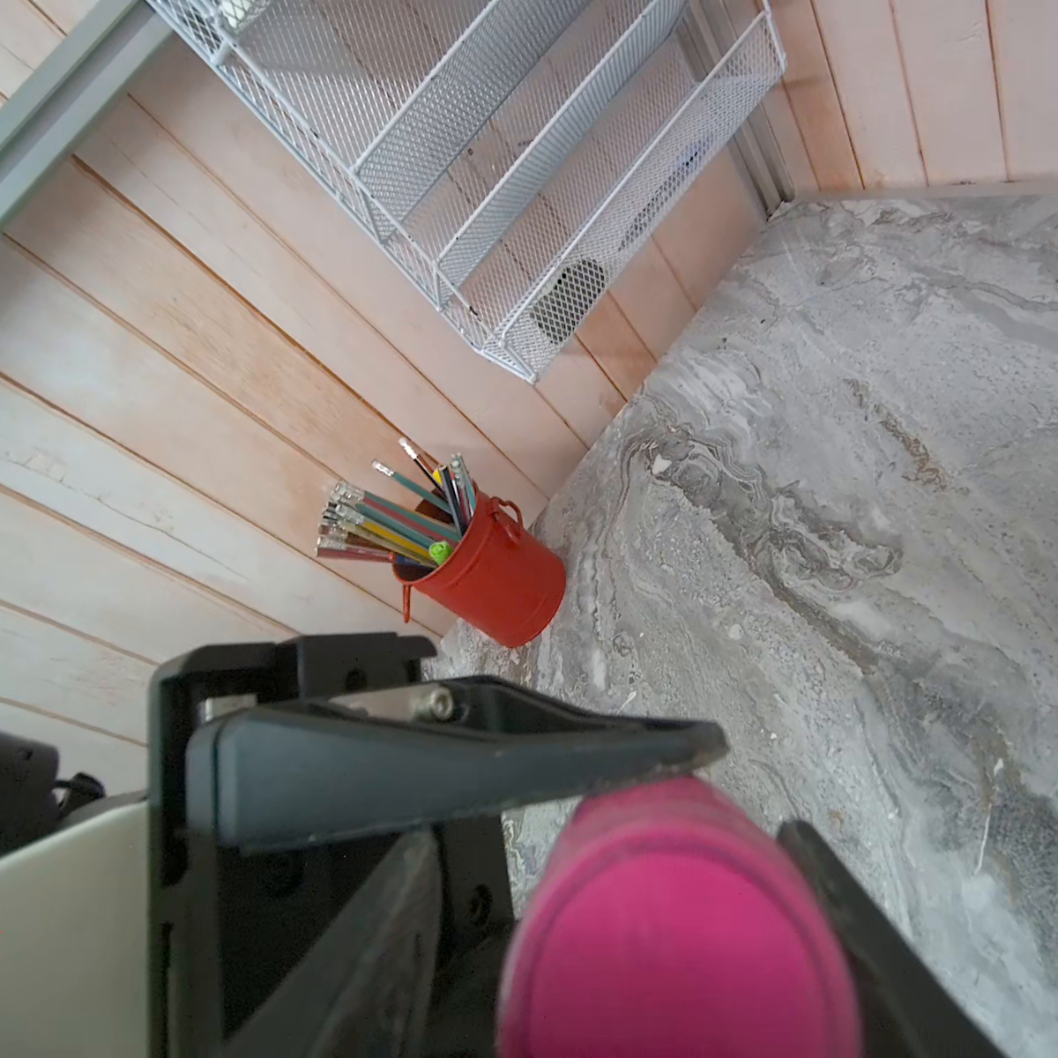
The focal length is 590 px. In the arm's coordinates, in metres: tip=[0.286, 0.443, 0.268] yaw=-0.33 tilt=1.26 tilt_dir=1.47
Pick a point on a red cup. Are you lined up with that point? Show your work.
Red cup: at (497, 582)
Spot straight below the gripper: (956, 998)
Gap right in the picture ≈ -0.243 m
Gap up in the picture ≈ 0.255 m
Picture right, in the arm's axes = (cos(yaw), sin(yaw)) = (cos(-0.33), sin(-0.33)) = (0.946, -0.324)
Picture up, in the arm's axes = (-sin(yaw), cos(yaw)) = (0.324, 0.946)
Move = gap right · picture right + gap up · picture up = -0.243 · (0.946, -0.324) + 0.255 · (0.324, 0.946) = (-0.147, 0.320) m
Target = tip + move = (0.286, 0.443) + (-0.147, 0.320) = (0.139, 0.763) m
Length of the move = √((-0.147)² + 0.320²) = 0.352 m
Lined up (within 0.02 m)? 0.352 ≥ 0.02, so no
